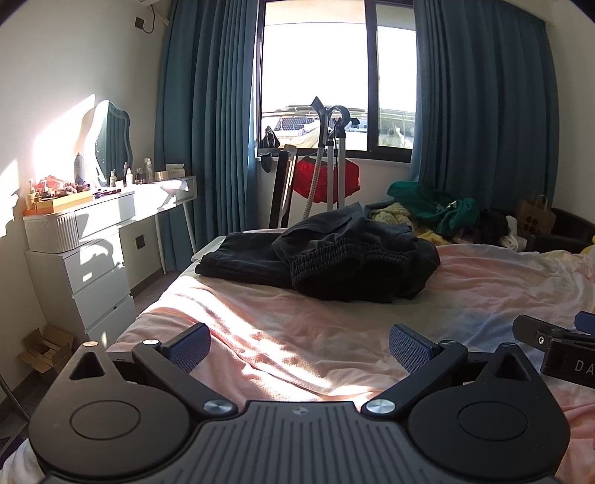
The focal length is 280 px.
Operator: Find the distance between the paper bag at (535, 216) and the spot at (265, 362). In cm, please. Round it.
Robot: 190 centimetres.
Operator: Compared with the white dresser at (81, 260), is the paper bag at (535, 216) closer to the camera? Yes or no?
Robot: No.
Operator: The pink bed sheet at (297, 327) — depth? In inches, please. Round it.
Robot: 17 inches.
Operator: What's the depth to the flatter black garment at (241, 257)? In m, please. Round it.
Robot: 0.63 metres.
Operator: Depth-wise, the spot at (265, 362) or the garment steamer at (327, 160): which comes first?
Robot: The spot at (265, 362).
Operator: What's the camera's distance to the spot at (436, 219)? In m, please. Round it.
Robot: 1.45 metres.
